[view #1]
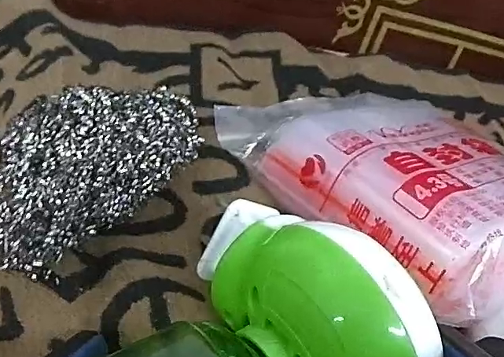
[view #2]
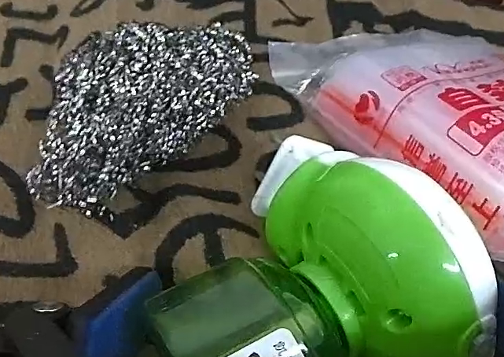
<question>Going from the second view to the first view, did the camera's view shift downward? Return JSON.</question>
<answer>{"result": "no"}</answer>
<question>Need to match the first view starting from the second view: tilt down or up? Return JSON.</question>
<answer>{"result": "up"}</answer>
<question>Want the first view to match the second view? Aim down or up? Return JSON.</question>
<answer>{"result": "down"}</answer>
